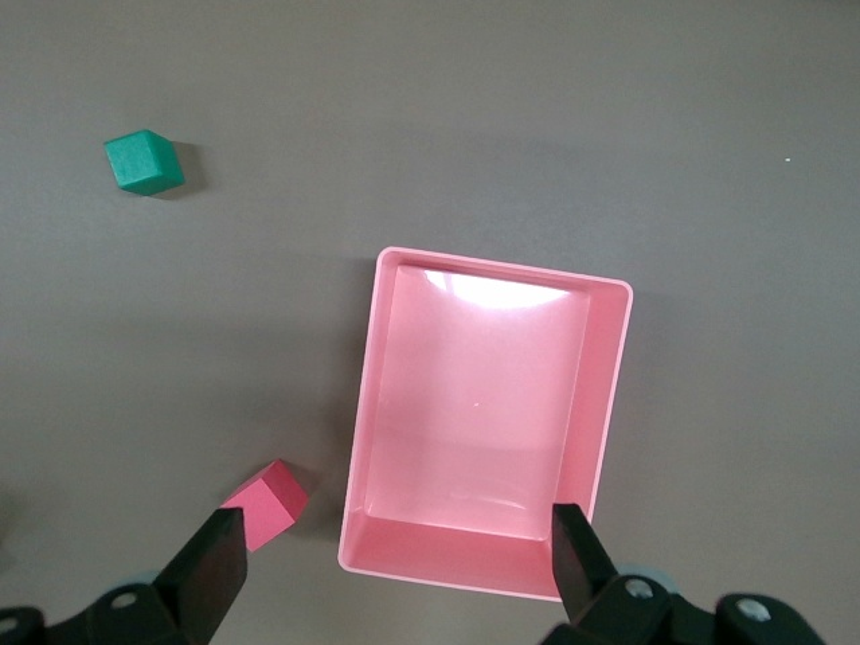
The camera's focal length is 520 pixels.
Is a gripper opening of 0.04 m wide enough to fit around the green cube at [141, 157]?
no
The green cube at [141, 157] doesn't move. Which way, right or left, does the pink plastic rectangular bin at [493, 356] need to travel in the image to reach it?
left
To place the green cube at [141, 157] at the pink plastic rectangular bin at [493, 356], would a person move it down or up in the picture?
down
